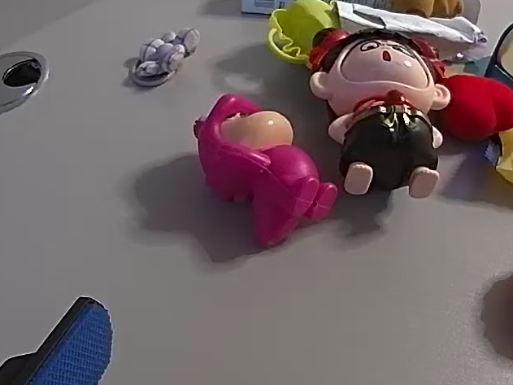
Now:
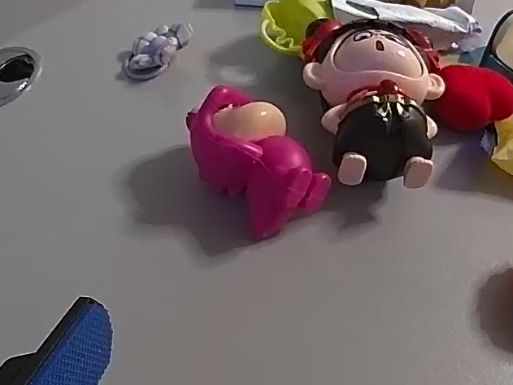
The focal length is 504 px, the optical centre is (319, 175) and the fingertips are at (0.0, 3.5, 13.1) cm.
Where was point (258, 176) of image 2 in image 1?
[264, 184]
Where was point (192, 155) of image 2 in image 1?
[199, 163]
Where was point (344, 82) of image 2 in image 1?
[351, 92]
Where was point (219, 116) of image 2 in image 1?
[227, 125]
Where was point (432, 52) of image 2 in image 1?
[438, 62]
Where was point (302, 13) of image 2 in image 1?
[309, 22]
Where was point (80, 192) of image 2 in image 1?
[85, 200]
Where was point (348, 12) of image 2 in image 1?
[355, 21]
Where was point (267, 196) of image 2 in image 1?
[273, 204]
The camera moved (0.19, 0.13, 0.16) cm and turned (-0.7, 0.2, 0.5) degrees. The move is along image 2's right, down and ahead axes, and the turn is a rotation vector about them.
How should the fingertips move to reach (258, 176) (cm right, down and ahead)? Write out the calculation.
Same point in image 1: (264, 184)
Lens distortion: small
Corrected for the turn = (264, 184) rotated by (0.7, -0.2, -0.5) degrees = (262, 178)
Disparity in x = 262 - 258 = 4 px, too small to triangulate
Depth by eye: about 19.2 cm
Right of the camera = (x - centre x) * depth / focal length = (258 - 319) * 19.2 / 504 = -2.3 cm
Down from the camera = (y - centre y) * depth / focal length = (176 - 175) * 19.2 / 504 = 0.0 cm
From the fingertips = (right, down, depth) - fingertips = (-2.3, 0.0, 19.2) - (0.0, 3.5, 13.1) = (-2.3, -3.5, 6.1) cm
Between the fingers? no
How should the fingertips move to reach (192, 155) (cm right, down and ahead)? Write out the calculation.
Same point in image 1: (199, 163)
Lens distortion: small
Corrected for the turn = (199, 163) rotated by (0.7, -0.2, -0.5) degrees = (197, 158)
Disparity in x = 197 - 192 = 5 px, too small to triangulate
Depth by eye: about 20.7 cm
Right of the camera: about -5.4 cm
Down from the camera: about -0.8 cm
From the fingertips = (right, down, depth) - fingertips = (-5.4, -0.8, 20.7) - (0.0, 3.5, 13.1) = (-5.4, -4.3, 7.6) cm
Between the fingers? no
